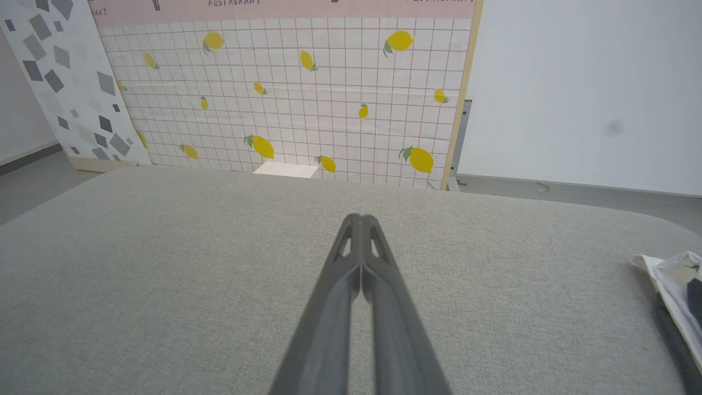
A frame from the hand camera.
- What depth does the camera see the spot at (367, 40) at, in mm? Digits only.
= 776
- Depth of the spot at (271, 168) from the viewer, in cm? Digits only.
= 102.5
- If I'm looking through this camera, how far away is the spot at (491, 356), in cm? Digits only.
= 20.9
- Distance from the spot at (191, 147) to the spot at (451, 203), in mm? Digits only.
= 1104
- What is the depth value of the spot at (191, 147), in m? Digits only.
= 1.118
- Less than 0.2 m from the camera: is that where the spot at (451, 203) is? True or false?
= false
